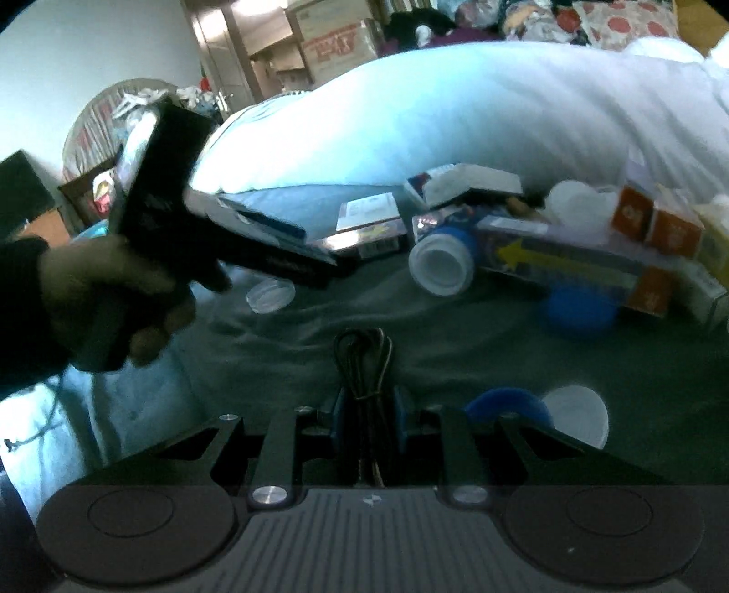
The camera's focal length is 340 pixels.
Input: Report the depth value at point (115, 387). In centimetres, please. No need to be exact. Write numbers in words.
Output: Twenty-three centimetres
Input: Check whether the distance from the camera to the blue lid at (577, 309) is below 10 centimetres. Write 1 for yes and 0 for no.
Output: 0
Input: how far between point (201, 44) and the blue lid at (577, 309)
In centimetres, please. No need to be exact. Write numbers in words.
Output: Two hundred seventy-one centimetres
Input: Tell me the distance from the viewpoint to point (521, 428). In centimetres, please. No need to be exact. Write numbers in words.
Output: Eight centimetres
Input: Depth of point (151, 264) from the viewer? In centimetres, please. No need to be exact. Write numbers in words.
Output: Sixteen centimetres
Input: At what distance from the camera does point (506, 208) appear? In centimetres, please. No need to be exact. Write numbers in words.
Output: Twenty-three centimetres
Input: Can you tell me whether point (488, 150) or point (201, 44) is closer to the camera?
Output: Point (488, 150)
